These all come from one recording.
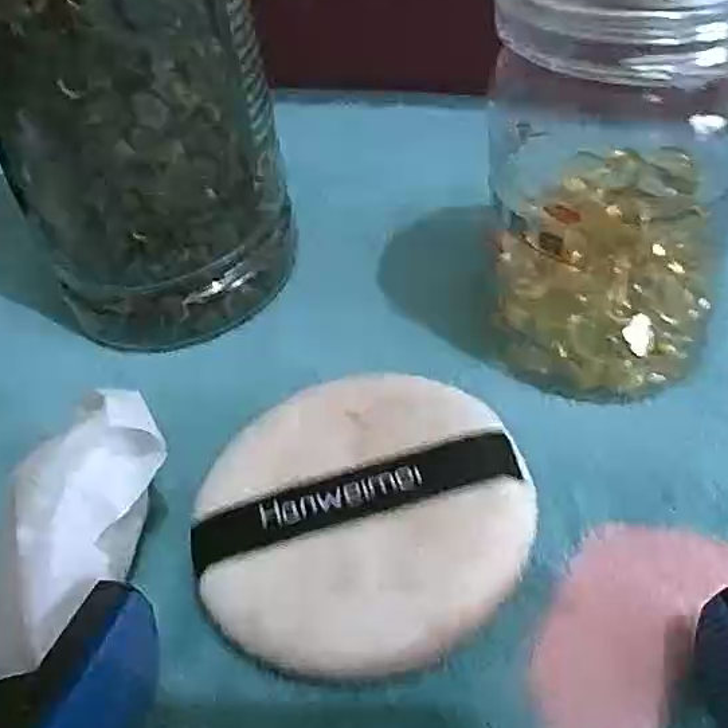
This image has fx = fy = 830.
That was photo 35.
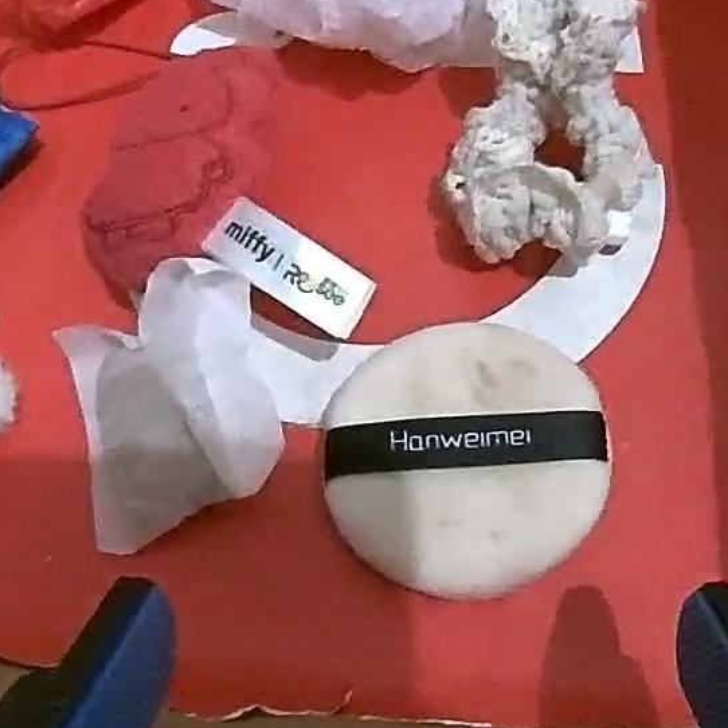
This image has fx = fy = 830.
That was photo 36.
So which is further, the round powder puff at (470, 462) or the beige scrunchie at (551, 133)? beige scrunchie
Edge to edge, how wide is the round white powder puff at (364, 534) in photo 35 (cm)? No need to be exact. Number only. 5
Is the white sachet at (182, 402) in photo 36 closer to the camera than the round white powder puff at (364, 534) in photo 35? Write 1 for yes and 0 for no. 0
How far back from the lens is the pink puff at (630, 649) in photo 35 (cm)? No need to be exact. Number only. 12
